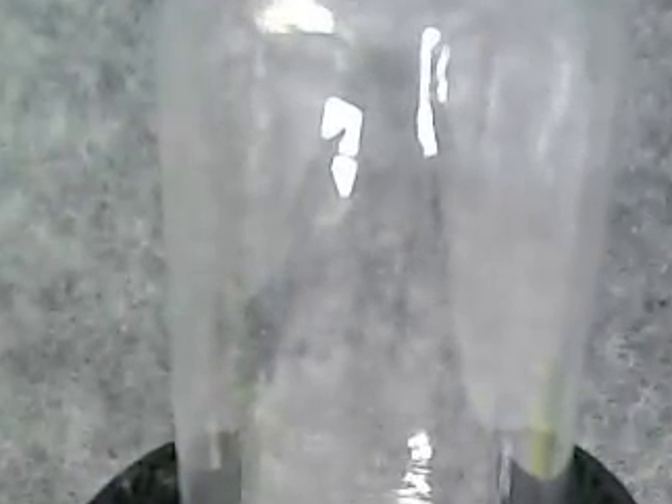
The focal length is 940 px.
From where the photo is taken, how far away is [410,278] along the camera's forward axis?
0.438 ft

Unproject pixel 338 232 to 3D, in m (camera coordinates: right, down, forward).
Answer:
(0.000, -0.003, 0.131)

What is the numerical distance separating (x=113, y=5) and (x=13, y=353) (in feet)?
0.181

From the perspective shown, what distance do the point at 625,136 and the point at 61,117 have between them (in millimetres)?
84

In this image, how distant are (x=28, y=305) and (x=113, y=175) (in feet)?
0.080

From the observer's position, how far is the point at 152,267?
14.6cm

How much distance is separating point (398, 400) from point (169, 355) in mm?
36

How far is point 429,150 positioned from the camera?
12.9 centimetres

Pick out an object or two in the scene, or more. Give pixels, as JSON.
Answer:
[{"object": "clear bottle", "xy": [379, 228]}]

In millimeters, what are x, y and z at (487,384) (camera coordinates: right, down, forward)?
(23, 20, 141)

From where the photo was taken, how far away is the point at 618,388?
0.156 meters

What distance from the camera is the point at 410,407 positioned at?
5.49 inches

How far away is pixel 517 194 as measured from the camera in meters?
0.133

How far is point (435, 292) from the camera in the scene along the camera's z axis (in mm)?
135

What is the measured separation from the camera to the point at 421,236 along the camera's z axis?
13.2cm
